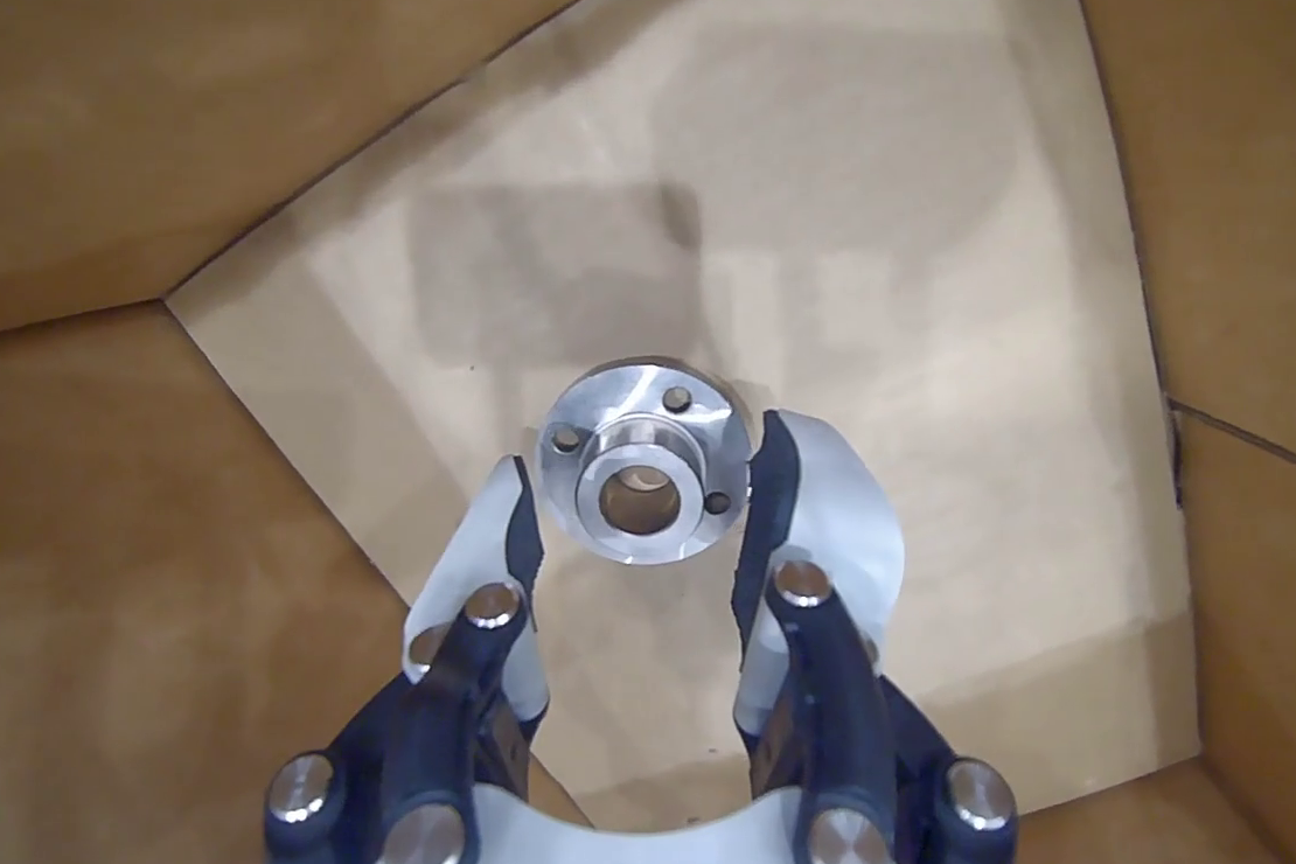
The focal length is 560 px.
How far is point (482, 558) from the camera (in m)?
0.097
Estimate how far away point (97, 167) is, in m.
0.074
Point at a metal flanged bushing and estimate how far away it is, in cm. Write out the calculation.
Pixel: (645, 450)
Edges: (643, 362), (643, 563)
Apparent span = 563 − 362 = 201 px
Real span ≈ 4.8 cm
Depth = focal length × real span / apparent span = 560 × 4.8 / 201 = 13.4 cm
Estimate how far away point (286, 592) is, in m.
0.139
